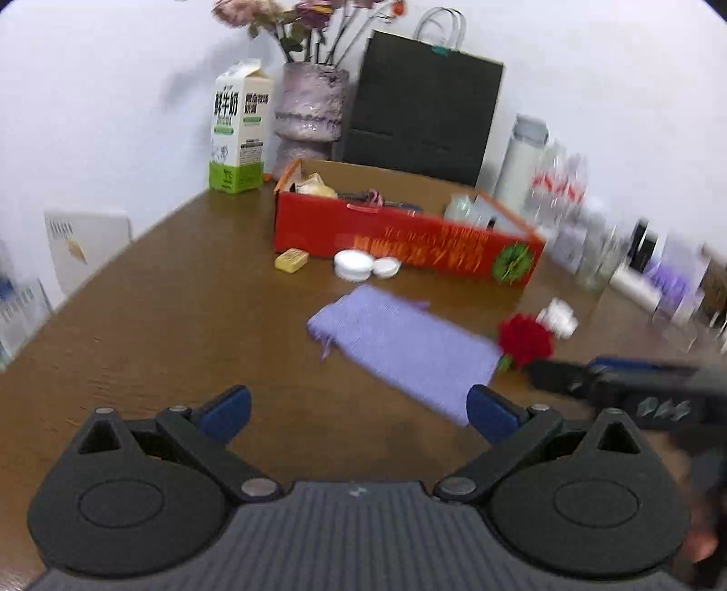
Input: Point (x=183, y=323) is how far from point (x=521, y=104) in centimeters?
Output: Around 74.4 cm.
Input: Point (x=331, y=108) is how far from point (x=258, y=127) in centimeters?
Output: Around 13.4 cm.
Input: Point (x=242, y=370) is how far from point (x=434, y=360) in centimeters?
Output: Around 14.1 cm.
Input: How far is point (x=258, y=127) from me, looking through this camera in centimeters?
Output: Around 48.9 cm.
